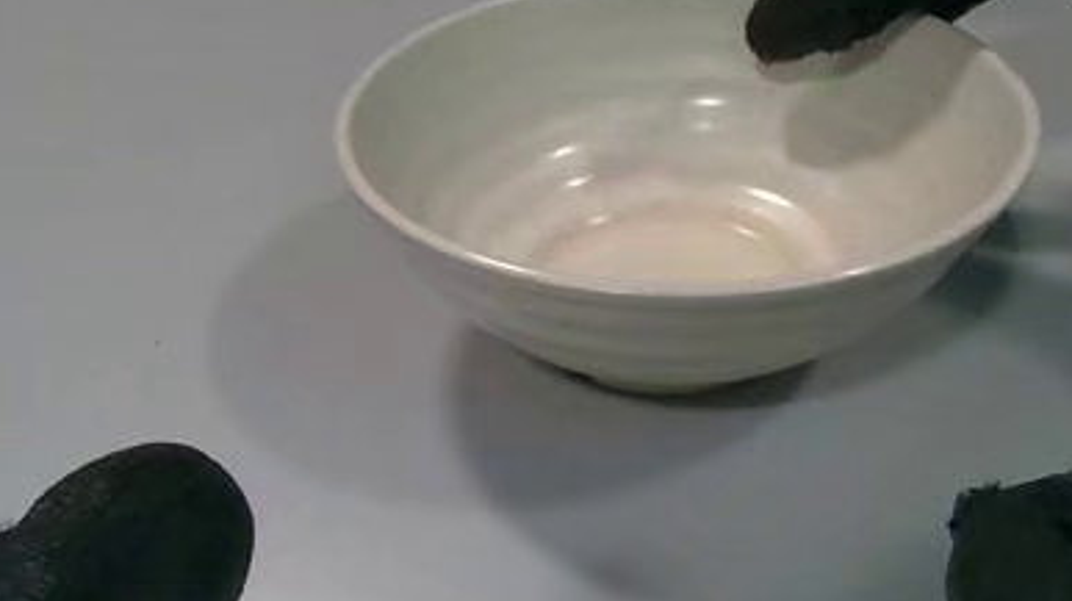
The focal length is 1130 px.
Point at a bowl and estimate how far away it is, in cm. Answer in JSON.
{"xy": [668, 214], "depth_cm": 32.0}
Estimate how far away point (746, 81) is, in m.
0.317
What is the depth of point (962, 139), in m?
0.274
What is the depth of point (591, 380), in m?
0.281
